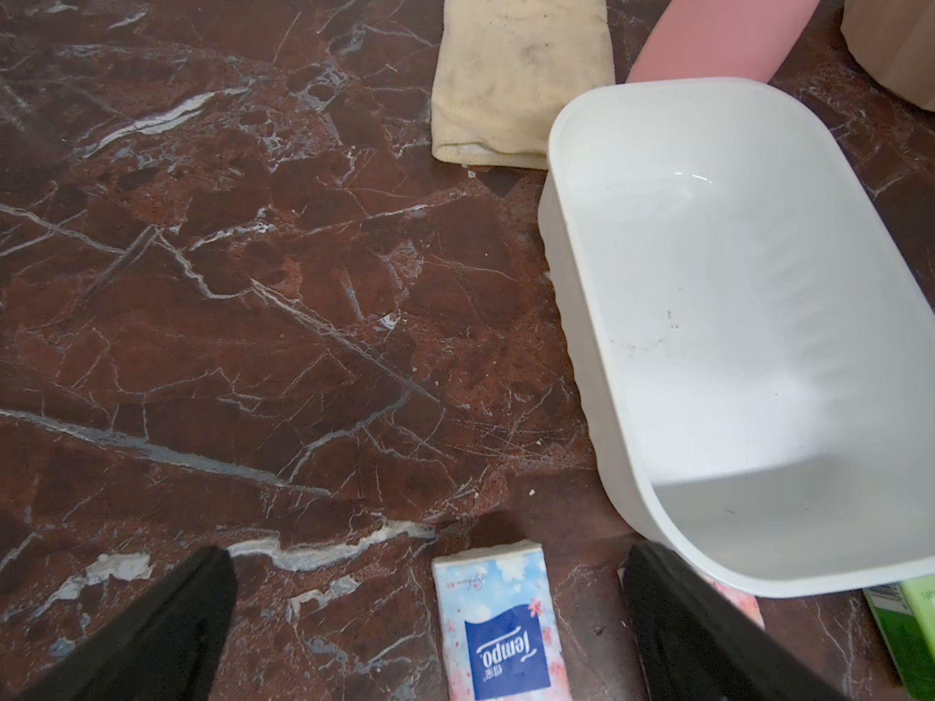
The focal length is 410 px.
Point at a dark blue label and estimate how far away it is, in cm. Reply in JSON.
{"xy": [506, 649], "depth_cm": 17.7}
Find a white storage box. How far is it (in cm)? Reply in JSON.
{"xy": [796, 437], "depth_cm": 23.7}
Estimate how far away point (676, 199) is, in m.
0.29
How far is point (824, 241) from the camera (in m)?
0.24
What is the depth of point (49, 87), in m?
0.31
